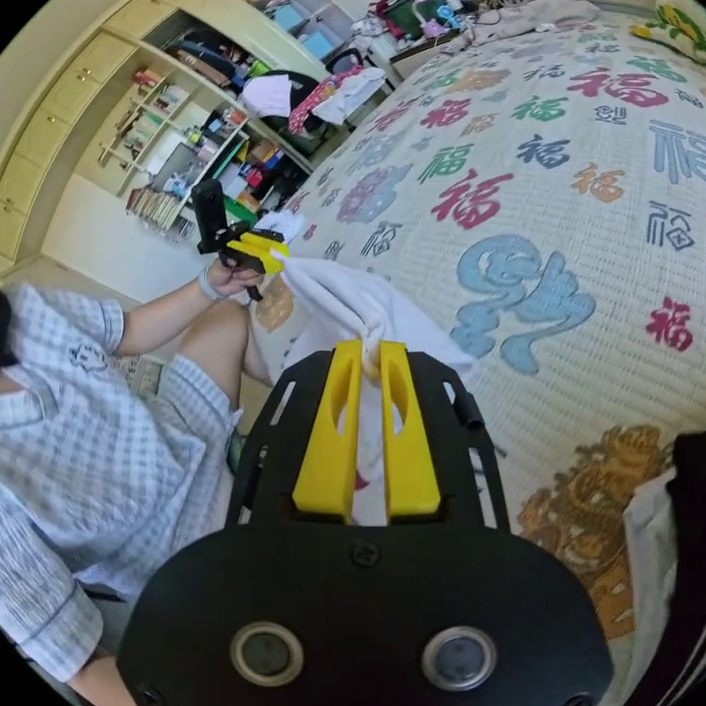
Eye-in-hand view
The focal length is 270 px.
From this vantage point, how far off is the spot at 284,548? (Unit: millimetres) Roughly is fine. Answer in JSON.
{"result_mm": 46}

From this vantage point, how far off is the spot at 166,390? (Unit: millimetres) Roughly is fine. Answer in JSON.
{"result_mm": 543}

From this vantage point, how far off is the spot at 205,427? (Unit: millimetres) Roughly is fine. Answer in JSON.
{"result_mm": 501}

